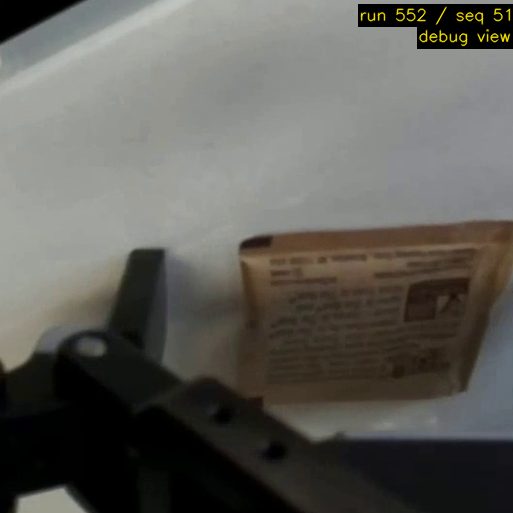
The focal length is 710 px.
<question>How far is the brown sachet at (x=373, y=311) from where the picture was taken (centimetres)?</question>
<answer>about 15.3 centimetres</answer>
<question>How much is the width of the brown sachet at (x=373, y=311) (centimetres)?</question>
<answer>about 5.3 centimetres</answer>
